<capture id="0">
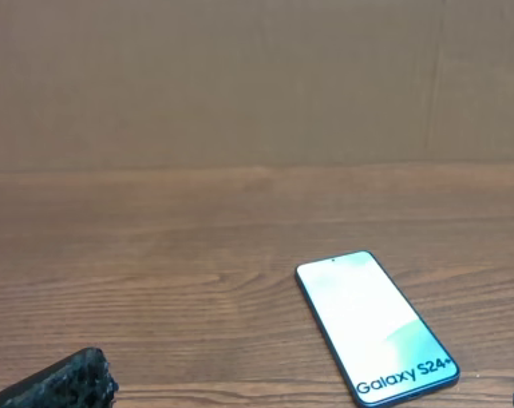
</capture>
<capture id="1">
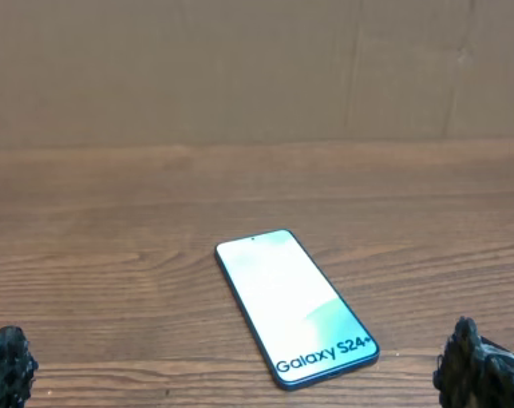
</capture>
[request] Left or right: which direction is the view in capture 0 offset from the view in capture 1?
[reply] Left.
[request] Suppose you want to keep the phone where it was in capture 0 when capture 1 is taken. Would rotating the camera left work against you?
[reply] No.
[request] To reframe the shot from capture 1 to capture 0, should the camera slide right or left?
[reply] Left.
